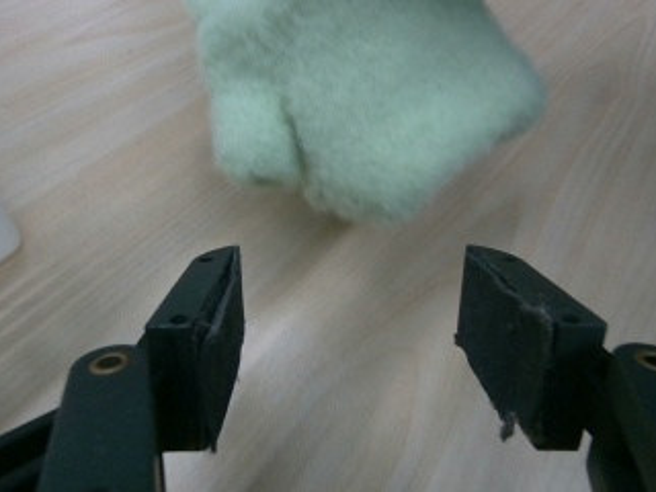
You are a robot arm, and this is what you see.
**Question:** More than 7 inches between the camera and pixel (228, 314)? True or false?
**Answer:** False

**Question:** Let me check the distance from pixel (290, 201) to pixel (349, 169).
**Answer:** About 5.5 centimeters

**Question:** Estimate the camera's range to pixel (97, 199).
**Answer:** About 15.1 centimeters

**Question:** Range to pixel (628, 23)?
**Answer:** About 26.2 centimeters

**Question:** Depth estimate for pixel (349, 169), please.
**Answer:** About 10.8 centimeters

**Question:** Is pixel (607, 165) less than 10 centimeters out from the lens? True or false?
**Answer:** False

